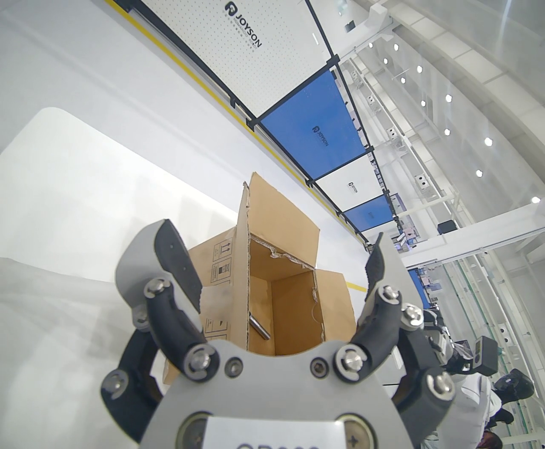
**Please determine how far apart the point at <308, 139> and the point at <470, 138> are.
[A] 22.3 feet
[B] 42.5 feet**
A

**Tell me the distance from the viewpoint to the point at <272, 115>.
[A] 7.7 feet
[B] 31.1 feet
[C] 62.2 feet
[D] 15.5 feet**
A

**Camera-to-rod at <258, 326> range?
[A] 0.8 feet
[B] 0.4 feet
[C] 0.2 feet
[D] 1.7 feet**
D

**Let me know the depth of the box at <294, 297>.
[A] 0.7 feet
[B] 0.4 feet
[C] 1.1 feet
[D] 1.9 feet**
D

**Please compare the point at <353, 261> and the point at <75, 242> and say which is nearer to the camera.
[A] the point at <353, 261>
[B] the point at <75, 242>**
B

